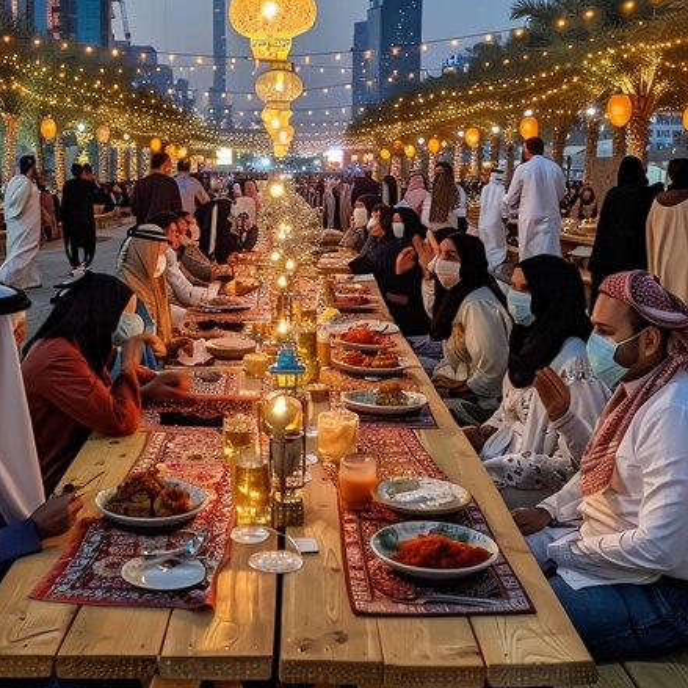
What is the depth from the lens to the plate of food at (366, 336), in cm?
522.7
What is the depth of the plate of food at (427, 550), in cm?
239.3
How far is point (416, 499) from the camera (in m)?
2.826
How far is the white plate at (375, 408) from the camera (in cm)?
391.0
